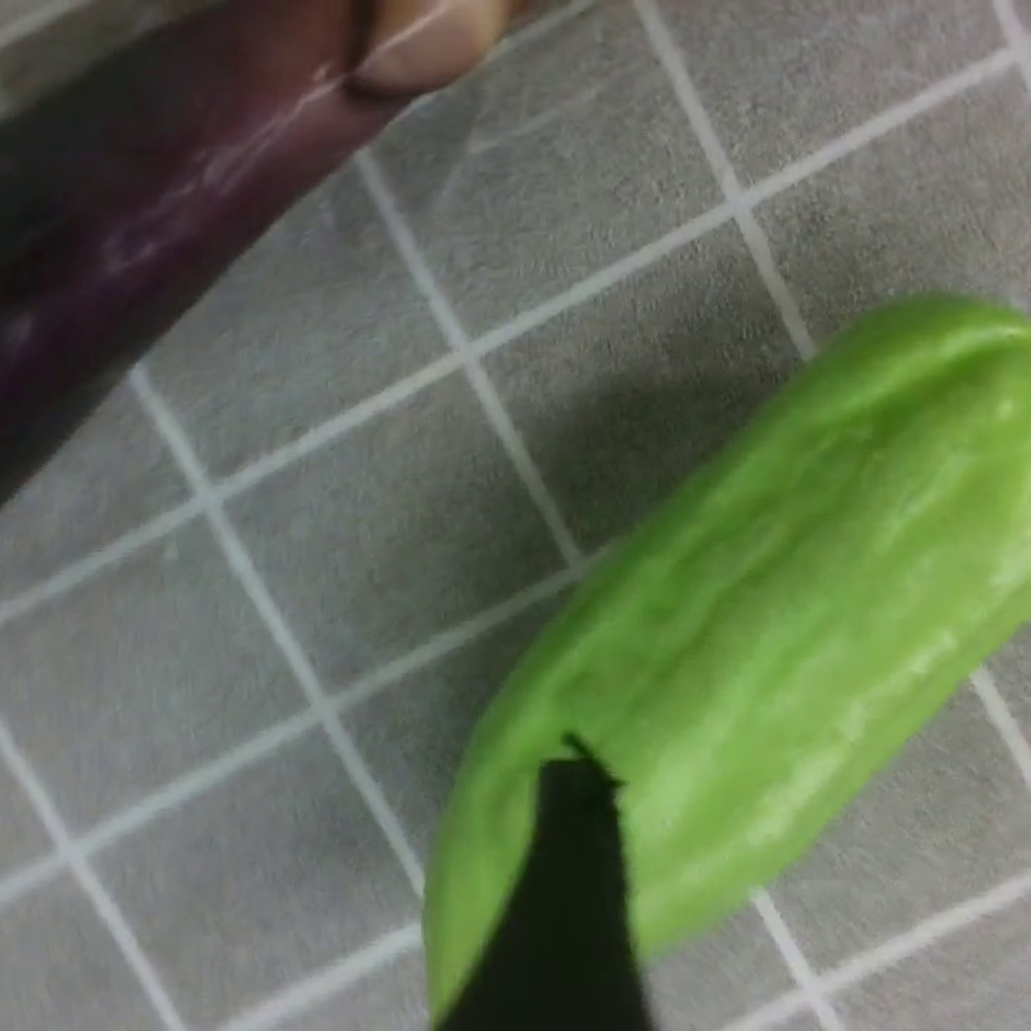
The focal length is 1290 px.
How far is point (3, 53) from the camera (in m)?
0.206
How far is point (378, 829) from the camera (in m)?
0.210
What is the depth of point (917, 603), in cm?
15.9
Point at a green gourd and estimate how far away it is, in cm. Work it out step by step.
Pixel: (806, 615)
Opposite edges: (618, 547), (864, 787)
Apparent span = √((864 - 618)² + (787 - 547)²) = 344 px
Real span ≈ 4.4 cm
Depth = focal length × real span / apparent span = 1290 × 4.4 / 344 = 16.5 cm
